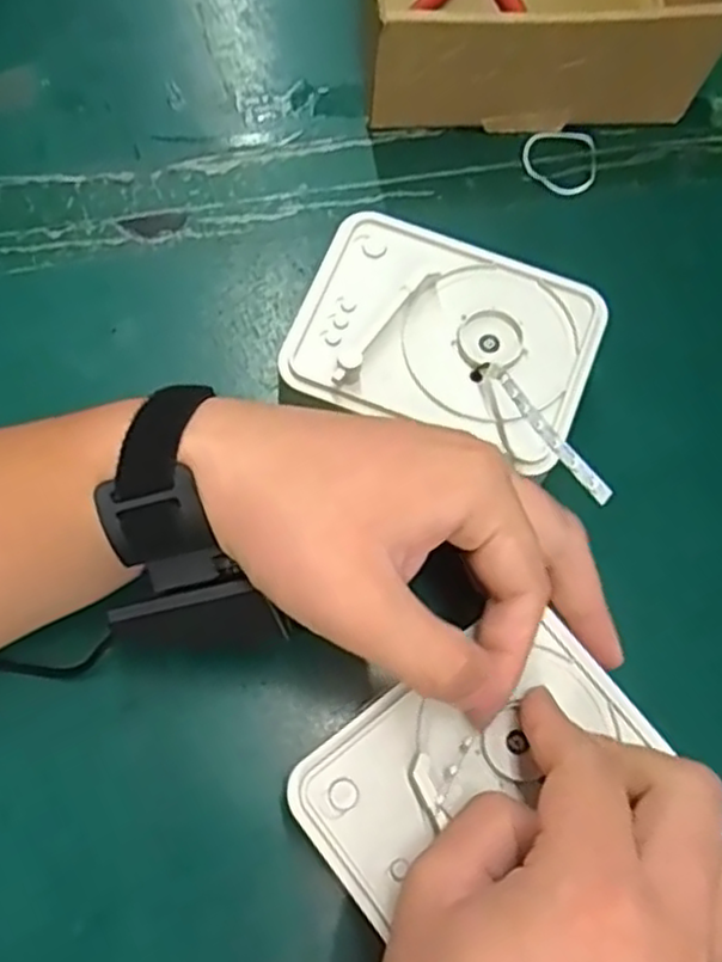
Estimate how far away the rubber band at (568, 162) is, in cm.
44.0
